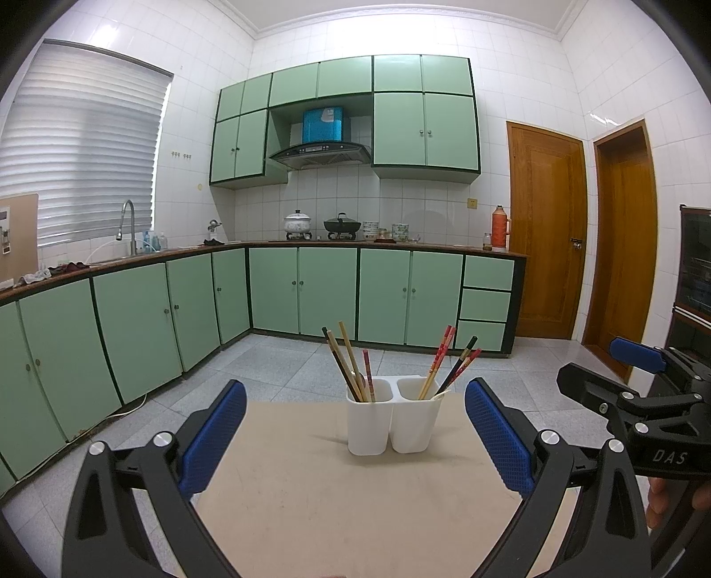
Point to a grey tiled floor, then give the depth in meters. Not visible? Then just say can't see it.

(284,369), 1.7 metres

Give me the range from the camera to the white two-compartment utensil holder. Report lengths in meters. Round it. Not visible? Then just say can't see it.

0.4

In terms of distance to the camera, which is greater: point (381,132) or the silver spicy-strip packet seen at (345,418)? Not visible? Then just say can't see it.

can't see it

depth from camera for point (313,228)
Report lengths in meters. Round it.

2.5

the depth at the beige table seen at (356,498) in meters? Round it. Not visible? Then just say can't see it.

0.3

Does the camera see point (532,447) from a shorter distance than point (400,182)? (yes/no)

Yes.

